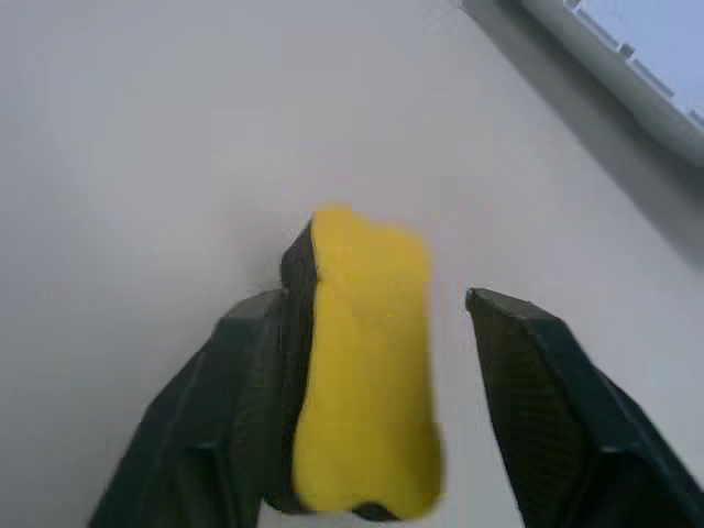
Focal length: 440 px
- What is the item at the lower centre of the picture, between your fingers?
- A yellow and black sponge-like block
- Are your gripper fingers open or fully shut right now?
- My gripper fingers are open.
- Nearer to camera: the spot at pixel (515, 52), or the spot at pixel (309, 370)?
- The spot at pixel (309, 370)
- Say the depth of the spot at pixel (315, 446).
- 8.0 centimeters
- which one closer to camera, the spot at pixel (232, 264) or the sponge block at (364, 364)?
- The sponge block at (364, 364)
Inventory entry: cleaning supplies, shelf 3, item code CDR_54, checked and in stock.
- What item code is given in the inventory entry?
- CDR_54
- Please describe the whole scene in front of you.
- A yellow block with a dark side, like a sponge or eraser, sits on a plain pale surface between my two dark gripper fingers. Part of a white or pale grey object with slots along its edge shows in the upper right corner.
